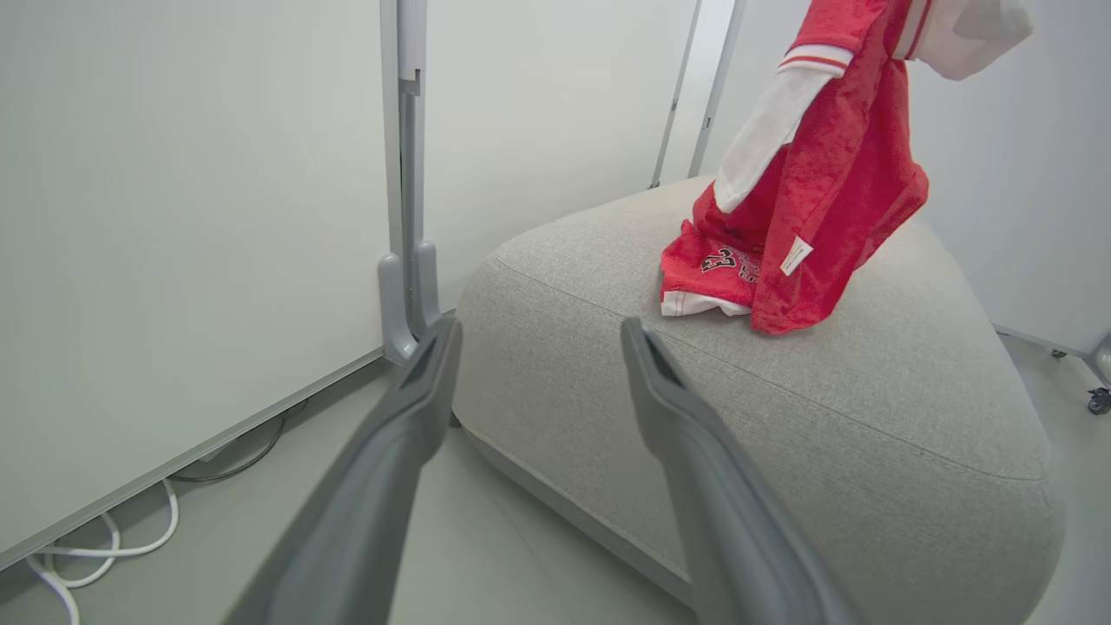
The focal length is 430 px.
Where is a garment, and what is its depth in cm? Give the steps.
Position in the image: (808, 200)
Endpoints: (755, 107), (916, 207)
Size in the image = √((916 − 755)² + (207 − 107)²) = 190 px
Actual size ≈ 13.8 cm
Distance from the camera = focal length × actual size ÷ size in the image = 430 × 13.8 ÷ 190 = 31.2 cm
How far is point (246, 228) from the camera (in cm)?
46.9
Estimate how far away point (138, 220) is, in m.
0.381
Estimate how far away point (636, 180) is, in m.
1.437
